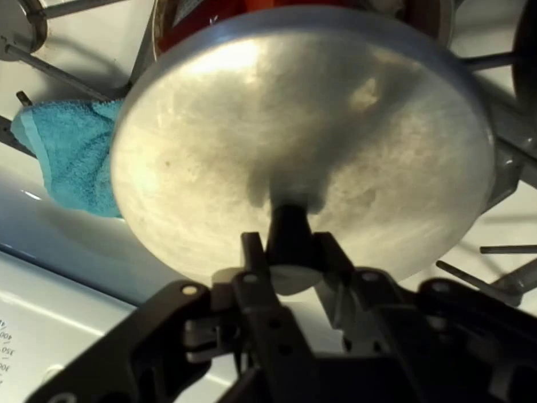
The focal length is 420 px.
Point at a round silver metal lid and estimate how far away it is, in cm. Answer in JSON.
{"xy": [301, 132], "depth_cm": 14.4}
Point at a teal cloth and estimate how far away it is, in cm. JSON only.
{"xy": [75, 155], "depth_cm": 35.4}
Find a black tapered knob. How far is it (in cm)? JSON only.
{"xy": [289, 226], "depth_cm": 15.8}
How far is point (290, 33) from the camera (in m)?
0.12
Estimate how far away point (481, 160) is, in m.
0.14
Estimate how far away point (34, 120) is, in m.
0.33
